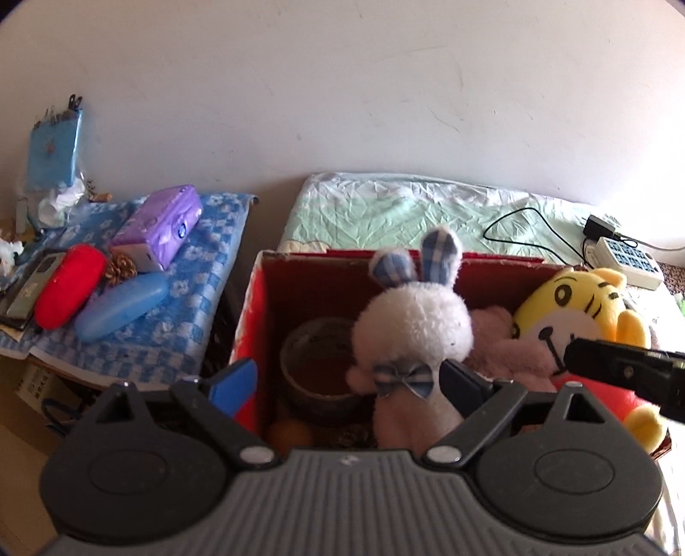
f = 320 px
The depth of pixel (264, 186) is 64.7 centimetres.
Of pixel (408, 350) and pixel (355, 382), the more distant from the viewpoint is pixel (355, 382).
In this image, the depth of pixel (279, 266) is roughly 23.4 centimetres.
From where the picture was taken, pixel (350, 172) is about 62.0 centimetres away.
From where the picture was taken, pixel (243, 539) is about 3.6 centimetres away.
